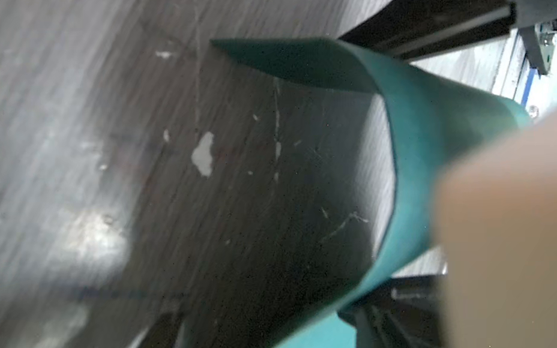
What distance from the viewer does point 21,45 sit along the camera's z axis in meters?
0.07

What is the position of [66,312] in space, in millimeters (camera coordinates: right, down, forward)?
(-44, 26, 87)

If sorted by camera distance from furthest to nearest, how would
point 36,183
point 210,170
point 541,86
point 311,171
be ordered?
1. point 541,86
2. point 311,171
3. point 210,170
4. point 36,183

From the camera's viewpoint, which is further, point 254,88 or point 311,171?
point 311,171

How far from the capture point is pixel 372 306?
96 millimetres

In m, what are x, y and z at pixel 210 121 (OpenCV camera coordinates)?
(-0.018, -0.013, 0.103)

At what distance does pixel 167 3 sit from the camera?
86mm

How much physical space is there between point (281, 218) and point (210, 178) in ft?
0.11

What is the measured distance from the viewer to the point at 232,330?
0.13m

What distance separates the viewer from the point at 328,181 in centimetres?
14.7

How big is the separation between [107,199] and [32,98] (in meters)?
0.03

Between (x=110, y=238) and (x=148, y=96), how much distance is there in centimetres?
3.1

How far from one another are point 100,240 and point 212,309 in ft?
0.14

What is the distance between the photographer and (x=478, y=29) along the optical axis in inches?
4.21

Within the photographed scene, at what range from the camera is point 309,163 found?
137 mm

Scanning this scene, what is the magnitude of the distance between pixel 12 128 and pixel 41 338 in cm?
4.1

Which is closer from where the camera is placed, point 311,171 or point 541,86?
point 311,171

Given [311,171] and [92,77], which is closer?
[92,77]

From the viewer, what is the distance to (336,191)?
153 mm

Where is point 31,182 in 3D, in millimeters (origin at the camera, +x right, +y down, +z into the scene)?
(-47, 1, 76)

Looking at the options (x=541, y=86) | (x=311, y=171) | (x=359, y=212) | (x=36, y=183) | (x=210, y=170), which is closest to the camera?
(x=36, y=183)

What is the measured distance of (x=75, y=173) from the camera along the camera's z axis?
81 millimetres

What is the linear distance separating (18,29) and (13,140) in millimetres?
19
